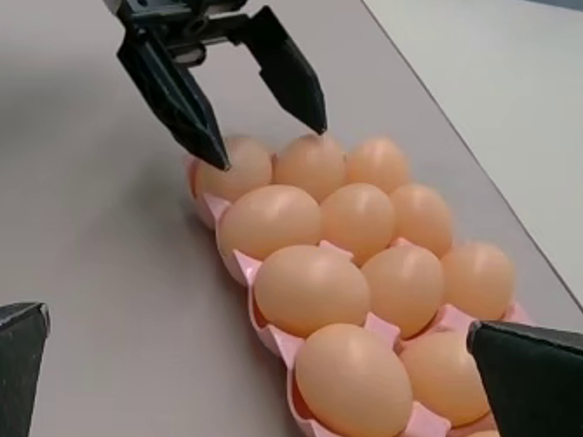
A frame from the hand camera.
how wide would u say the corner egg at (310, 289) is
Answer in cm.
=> Roughly 4.6 cm.
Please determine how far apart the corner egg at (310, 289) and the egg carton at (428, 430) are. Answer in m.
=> Roughly 0.072 m.
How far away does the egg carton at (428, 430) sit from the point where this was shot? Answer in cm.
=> Roughly 26.4 cm.
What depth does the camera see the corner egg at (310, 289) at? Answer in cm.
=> Roughly 28.0 cm.
